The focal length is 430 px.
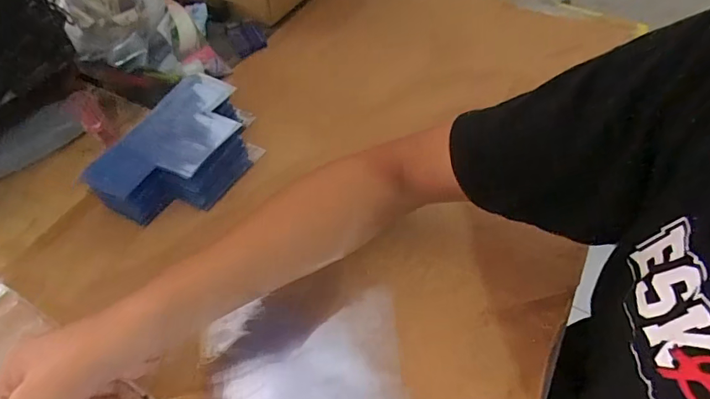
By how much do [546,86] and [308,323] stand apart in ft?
0.91

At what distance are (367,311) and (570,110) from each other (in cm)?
23.3

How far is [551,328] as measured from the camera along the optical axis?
380mm

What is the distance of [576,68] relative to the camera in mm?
305

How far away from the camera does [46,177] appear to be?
497 mm

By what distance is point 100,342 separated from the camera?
0.27 meters

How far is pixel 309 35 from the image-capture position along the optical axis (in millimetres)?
702

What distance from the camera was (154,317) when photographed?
29.0 cm

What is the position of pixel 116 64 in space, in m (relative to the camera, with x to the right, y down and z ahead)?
(-0.311, -0.177, 0.543)

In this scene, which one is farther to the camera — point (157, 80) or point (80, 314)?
point (157, 80)

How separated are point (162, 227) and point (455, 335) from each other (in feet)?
1.01

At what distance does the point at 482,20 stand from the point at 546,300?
20.06 inches

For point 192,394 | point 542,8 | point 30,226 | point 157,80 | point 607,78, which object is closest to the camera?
point 607,78

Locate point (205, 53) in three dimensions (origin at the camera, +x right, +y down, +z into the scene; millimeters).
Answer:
(-217, -213, 611)

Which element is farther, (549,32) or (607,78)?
(549,32)

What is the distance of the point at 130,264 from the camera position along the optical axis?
0.43 meters

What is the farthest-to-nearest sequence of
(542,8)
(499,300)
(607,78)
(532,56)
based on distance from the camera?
(542,8), (532,56), (499,300), (607,78)

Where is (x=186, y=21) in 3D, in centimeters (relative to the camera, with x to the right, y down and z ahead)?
(-24.0, -25.4, 59.4)

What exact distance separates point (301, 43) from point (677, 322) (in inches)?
24.45

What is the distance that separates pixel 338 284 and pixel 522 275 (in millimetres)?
176

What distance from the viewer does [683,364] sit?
22.4 cm

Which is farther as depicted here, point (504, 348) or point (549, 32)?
point (549, 32)

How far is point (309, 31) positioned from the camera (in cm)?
70.2
